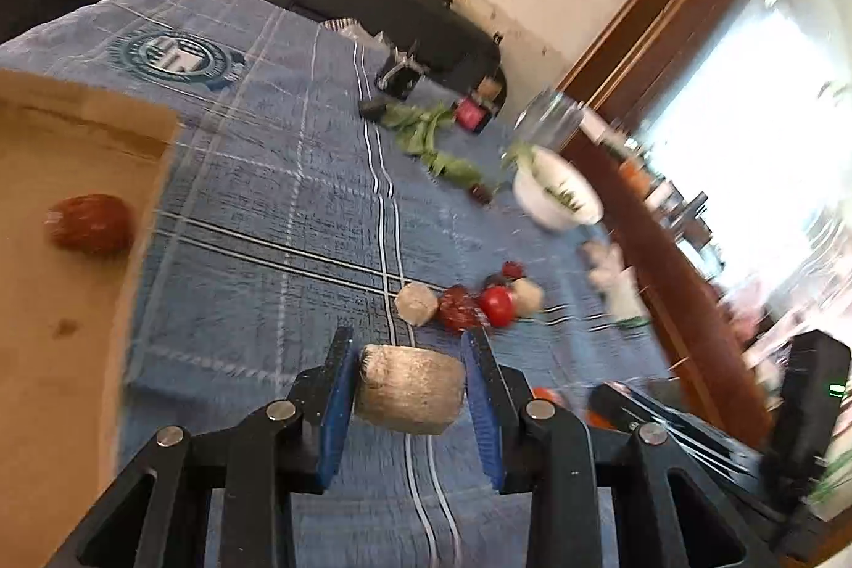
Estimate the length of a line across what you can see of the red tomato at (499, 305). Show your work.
Real size: about 3.2 cm
Opposite edges: (487, 288), (510, 322)
Size in pixels = sqrt((510 - 487)^2 + (322 - 288)^2) = 41 px
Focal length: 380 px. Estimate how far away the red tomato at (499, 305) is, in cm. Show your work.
Distance from the camera = focal length * real size / size in pixels = 380 * 3.2 / 41 = 29.7 cm
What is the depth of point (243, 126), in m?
0.288
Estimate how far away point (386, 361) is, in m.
0.104
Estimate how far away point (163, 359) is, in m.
0.140
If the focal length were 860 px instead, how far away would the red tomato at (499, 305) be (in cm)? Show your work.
Distance from the camera = focal length * real size / size in pixels = 860 * 3.2 / 41 = 67.1 cm
